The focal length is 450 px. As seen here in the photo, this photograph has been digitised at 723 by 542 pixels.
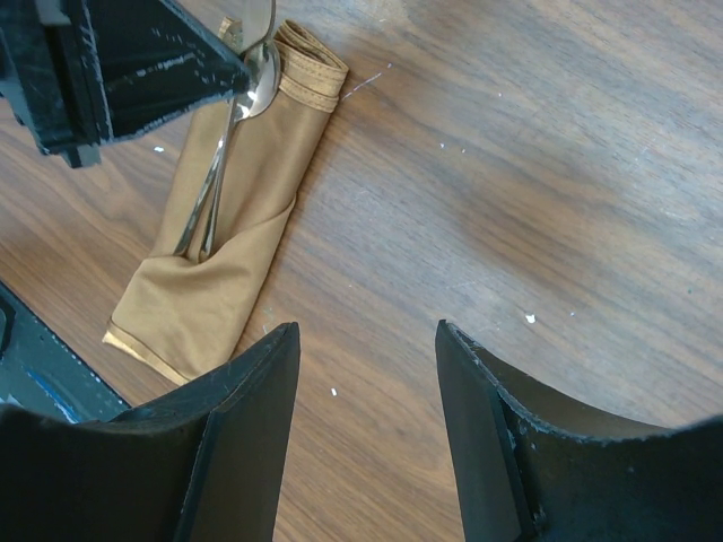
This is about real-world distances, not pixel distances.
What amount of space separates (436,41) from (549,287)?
141mm

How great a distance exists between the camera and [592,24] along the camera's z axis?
0.200 meters

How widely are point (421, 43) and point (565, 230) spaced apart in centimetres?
12.2

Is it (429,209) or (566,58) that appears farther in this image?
(429,209)

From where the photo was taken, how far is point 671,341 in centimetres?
21.6

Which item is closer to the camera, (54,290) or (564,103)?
(564,103)

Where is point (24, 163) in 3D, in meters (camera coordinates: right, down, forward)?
(-0.302, -0.100, 0.382)

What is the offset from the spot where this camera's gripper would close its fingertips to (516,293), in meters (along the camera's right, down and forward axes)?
(0.081, -0.010, 0.092)

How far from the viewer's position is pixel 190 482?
61 mm

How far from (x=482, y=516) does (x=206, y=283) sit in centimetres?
27.4

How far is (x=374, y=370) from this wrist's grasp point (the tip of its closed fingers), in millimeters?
146

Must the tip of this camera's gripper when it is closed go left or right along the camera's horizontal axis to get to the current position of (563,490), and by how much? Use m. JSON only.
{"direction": "right", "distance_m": 0.026}

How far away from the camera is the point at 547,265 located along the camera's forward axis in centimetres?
23.1

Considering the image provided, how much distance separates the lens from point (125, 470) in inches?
1.95

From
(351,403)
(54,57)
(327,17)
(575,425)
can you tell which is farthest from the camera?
(351,403)

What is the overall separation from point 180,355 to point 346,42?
258 millimetres

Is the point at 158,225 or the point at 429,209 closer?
the point at 429,209

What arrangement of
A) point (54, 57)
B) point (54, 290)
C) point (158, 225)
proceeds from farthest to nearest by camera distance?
1. point (54, 290)
2. point (158, 225)
3. point (54, 57)

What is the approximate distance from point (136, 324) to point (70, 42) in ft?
0.830

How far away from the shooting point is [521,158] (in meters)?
0.225

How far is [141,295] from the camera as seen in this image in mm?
347

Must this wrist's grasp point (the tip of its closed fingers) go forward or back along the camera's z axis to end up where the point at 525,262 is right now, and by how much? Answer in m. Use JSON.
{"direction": "forward", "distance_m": 0.086}

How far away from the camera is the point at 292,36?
245mm

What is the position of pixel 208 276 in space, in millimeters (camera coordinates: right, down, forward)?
(-113, -1, 311)

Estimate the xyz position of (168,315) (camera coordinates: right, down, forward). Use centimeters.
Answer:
(-15.7, 2.9, 34.5)

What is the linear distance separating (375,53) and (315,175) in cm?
7.7

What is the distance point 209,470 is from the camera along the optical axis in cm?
6.7
